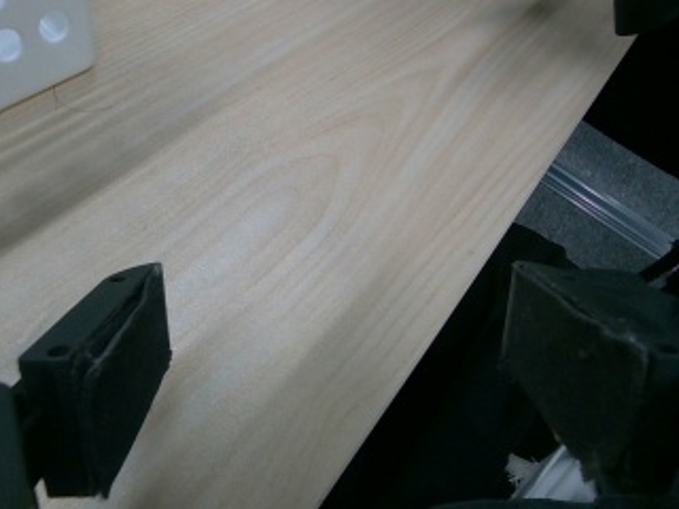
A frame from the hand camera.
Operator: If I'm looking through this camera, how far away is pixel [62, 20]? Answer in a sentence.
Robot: The camera is 129 mm from pixel [62, 20].
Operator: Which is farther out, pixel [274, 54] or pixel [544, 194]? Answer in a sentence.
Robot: Pixel [544, 194] is the farther one.
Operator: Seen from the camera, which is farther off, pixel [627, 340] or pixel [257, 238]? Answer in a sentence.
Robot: My answer is pixel [257, 238].
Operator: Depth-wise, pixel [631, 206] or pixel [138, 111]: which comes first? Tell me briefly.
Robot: Pixel [138, 111].
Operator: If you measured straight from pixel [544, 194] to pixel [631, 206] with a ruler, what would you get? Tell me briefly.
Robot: 225 mm or so.
